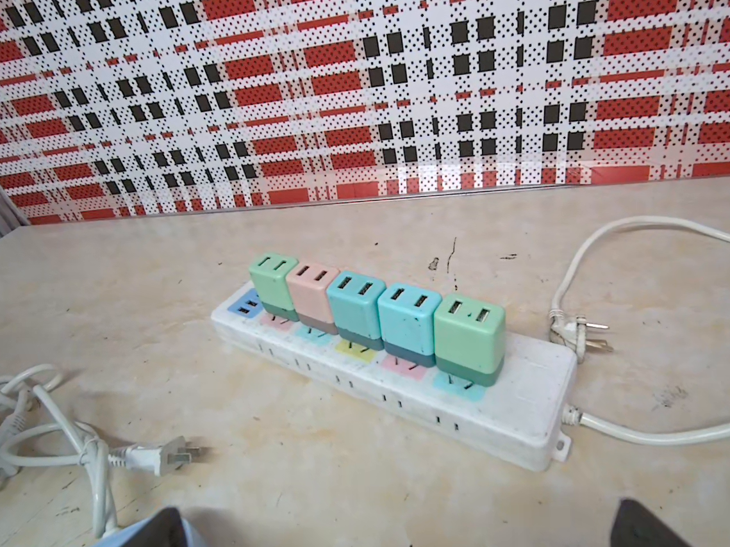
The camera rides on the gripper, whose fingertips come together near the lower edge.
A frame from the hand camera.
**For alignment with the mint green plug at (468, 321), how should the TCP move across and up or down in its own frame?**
right 4.6 centimetres and down 4.3 centimetres

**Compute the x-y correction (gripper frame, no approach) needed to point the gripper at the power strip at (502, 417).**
right 6.6 centimetres and down 9.1 centimetres

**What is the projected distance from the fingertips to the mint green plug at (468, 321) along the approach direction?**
16.1 centimetres

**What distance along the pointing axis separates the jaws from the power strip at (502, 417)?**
13.7 centimetres

